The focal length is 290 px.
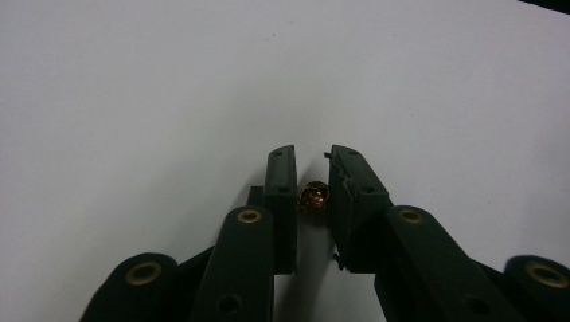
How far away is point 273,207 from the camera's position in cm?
7.3

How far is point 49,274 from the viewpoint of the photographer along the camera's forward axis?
9.7cm

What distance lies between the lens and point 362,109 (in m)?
0.134

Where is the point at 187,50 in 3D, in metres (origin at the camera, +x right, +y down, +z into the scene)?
(-0.050, -0.058, 0.151)

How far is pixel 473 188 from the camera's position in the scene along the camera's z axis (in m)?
0.116

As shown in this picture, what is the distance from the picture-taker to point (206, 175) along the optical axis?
116mm

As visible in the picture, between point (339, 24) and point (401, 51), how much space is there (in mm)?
38

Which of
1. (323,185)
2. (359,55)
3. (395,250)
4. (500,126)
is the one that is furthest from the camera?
(359,55)

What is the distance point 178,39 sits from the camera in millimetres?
155

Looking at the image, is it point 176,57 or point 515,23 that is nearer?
point 176,57

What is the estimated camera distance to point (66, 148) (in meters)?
0.121

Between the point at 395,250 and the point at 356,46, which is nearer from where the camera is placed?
the point at 395,250

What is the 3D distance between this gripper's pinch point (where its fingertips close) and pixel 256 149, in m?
0.027

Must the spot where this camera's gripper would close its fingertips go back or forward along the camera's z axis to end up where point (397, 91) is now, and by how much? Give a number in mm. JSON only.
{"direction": "forward", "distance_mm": 28}

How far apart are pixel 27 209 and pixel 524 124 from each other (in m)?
0.211

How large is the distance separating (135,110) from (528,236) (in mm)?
168

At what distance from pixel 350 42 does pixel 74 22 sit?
0.153 meters

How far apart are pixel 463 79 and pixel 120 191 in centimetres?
16.5

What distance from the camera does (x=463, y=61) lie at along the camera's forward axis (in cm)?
15.2

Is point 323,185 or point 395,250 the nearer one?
point 395,250

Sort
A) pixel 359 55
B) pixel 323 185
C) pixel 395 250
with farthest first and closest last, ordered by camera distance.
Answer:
pixel 359 55 → pixel 323 185 → pixel 395 250

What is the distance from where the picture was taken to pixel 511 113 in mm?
135

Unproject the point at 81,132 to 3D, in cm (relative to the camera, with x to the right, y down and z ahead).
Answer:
(-8.8, -1.2, 12.5)

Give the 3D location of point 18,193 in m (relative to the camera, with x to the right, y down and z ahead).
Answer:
(-0.102, 0.013, 0.111)

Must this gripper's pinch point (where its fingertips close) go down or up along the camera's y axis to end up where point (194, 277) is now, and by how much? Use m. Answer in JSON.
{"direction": "down", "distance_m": 0.019}

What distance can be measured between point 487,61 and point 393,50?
5.0 cm

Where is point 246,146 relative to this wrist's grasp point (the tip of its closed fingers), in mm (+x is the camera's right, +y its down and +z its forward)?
(-26, -12, 11)
